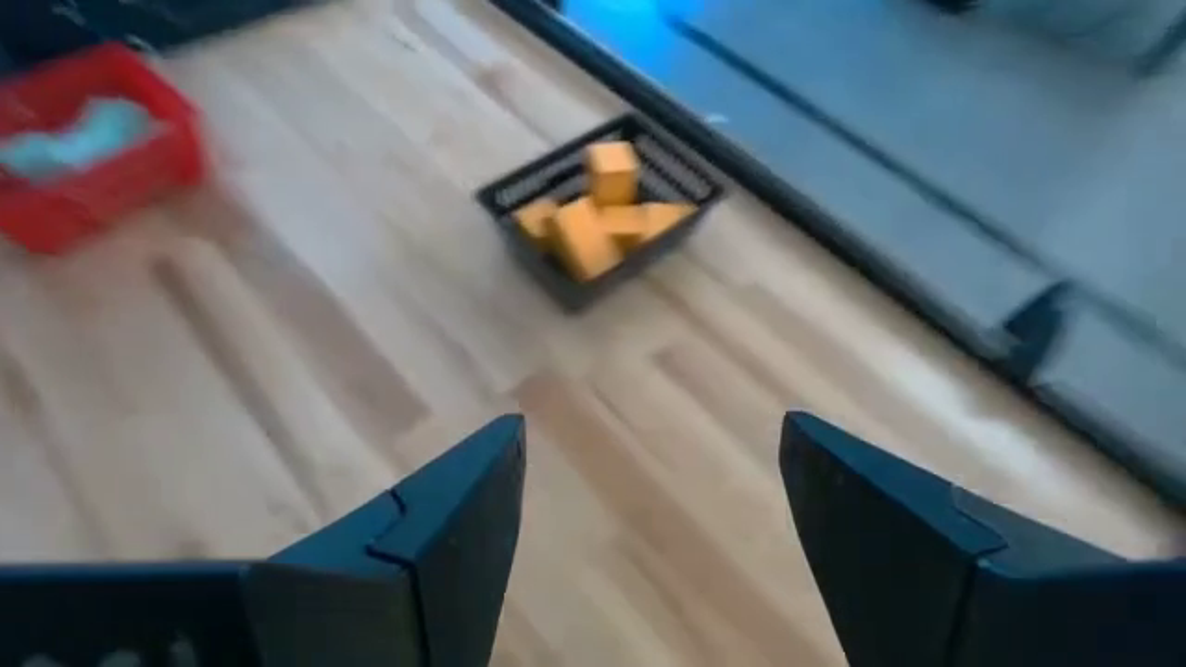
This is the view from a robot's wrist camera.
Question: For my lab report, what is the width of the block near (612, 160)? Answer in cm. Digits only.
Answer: 4

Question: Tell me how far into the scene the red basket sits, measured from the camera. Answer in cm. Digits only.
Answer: 41

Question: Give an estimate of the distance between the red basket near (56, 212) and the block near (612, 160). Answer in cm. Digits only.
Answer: 39

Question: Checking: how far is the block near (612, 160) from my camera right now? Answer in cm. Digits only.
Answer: 44

